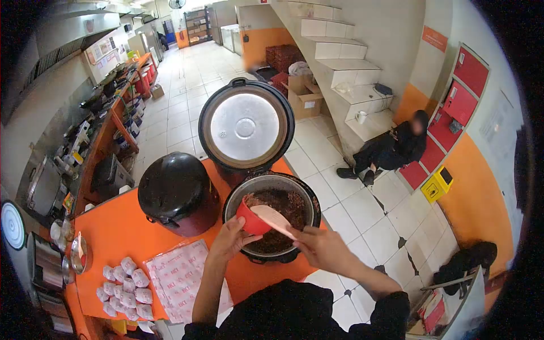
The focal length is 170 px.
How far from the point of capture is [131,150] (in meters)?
1.878

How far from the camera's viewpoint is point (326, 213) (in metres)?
1.484

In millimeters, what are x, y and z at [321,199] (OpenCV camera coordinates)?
(558, 279, 1546)

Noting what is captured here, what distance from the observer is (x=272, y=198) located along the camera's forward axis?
565 millimetres

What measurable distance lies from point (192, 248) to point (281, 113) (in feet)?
1.883

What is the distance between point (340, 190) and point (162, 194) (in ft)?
5.056

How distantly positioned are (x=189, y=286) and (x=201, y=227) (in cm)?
24.5

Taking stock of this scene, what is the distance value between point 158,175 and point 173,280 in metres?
0.402

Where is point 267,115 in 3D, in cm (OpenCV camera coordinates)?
(1.4, -14.9, 47.1)

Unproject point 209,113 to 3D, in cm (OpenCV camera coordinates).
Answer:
(-13.8, -14.5, 42.7)

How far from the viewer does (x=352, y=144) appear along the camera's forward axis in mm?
1636

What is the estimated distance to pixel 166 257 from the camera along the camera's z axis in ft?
1.788

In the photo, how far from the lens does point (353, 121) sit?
1586 millimetres

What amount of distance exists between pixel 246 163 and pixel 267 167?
0.065m

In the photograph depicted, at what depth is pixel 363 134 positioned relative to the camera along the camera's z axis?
1.568 metres

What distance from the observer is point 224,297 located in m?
0.459

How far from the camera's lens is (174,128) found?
237.6 centimetres
